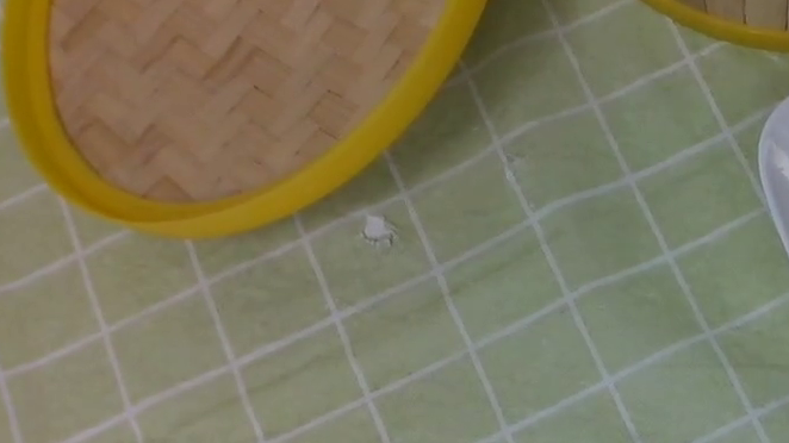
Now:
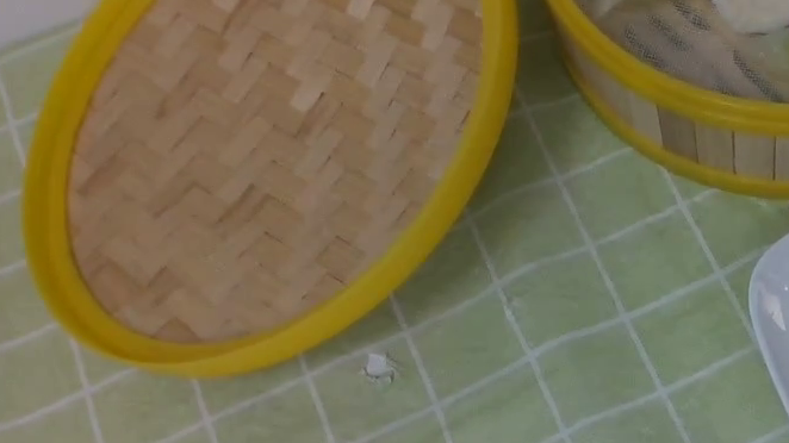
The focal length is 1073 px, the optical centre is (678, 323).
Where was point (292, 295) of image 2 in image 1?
[284, 154]
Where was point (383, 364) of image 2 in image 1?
[381, 227]
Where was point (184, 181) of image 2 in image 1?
[168, 35]
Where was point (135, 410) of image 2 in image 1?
[129, 273]
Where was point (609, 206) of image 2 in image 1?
[613, 62]
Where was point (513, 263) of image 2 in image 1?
[513, 122]
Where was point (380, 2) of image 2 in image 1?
out of view
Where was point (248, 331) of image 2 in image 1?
[240, 191]
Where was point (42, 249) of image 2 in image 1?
[25, 107]
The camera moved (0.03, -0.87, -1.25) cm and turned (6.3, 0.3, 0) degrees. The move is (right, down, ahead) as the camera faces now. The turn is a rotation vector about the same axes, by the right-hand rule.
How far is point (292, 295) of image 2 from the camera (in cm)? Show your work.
Same point in image 1: (284, 154)
Lens distortion: small
Without the rotation = (284, 154) rotated by (-6.3, -0.3, 0) degrees = (282, 273)
Shift in y = 273 − 295 = -22 px
Pixels from centre = 273 − 323 = -50 px
Depth = (focal length × move down − pixels from centre × move ahead) ÷ shift = (1073 × (-0.87) − (-50) × (-1.25)) ÷ (-22) = (-933.51 − 62.5) ÷ (-22) = -996.01 ÷ (-22) = 45.3 cm
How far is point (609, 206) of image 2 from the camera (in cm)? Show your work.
Same point in image 1: (613, 62)
Lens distortion: small
Without the rotation = (613, 62) rotated by (-6.3, -0.3, 0) degrees = (609, 184)
Shift in y = 184 − 206 = -22 px
Pixels from centre = 184 − 323 = -139 px
Depth = (focal length × move down − pixels from centre × move ahead) ÷ shift = (1073 × (-0.87) − (-139) × (-1.25)) ÷ (-22) = (-933.51 − 173.75) ÷ (-22) = -1107.26 ÷ (-22) = 50.3 cm
